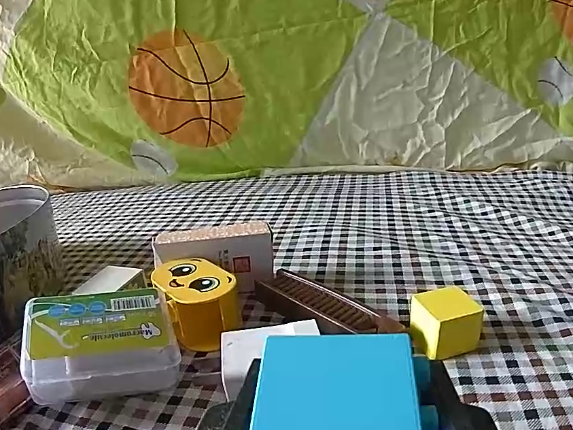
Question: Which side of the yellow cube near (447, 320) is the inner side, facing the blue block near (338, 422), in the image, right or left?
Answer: left

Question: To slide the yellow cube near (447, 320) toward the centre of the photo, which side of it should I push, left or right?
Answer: right

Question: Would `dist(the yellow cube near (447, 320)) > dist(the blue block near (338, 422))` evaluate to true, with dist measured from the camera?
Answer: yes

